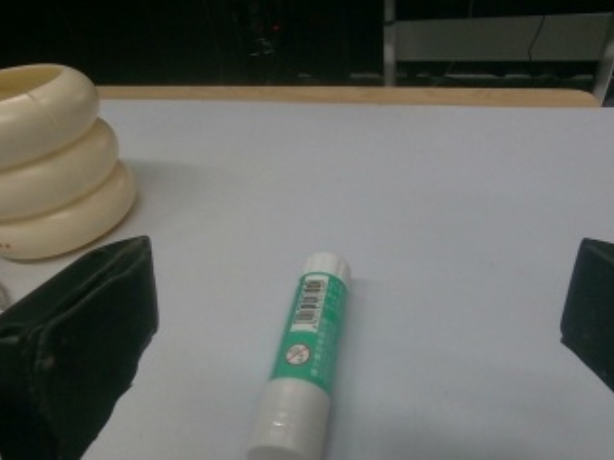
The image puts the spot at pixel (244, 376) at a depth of 19 cm.
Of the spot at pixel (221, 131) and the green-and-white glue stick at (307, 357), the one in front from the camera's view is the green-and-white glue stick at (307, 357).
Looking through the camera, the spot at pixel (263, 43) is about 188 cm away.
